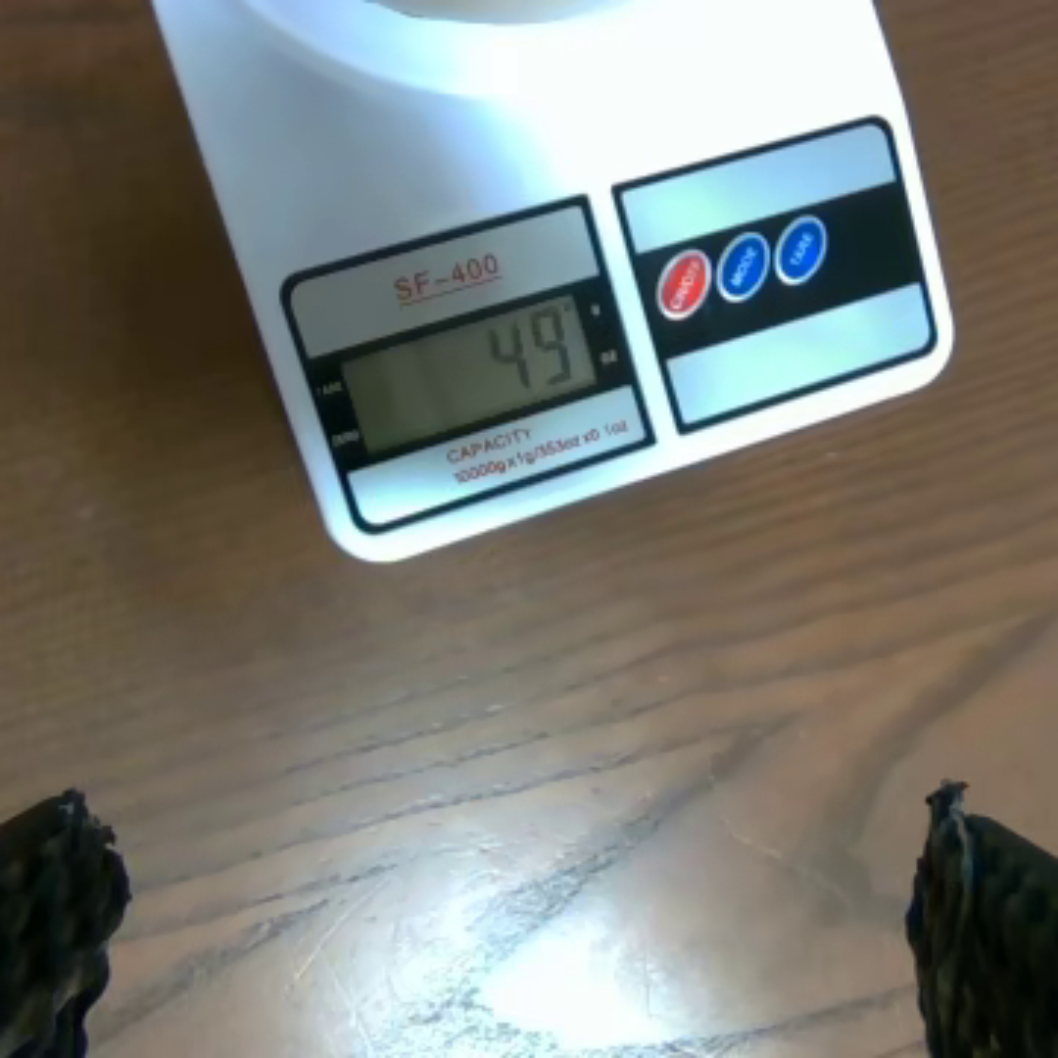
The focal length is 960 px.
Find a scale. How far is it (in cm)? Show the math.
Position in the image: (580, 210)
Opposite edges: (246, 290), (895, 80)
Apparent size = √((895 − 246)² + (290 − 80)²) = 682 px
Real size ≈ 15.1 cm
Distance = focal length × real size / apparent size = 960 × 15.1 / 682 = 21.3 cm
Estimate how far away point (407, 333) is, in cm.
19.8
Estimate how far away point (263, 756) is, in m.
0.21
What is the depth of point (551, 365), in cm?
20.5
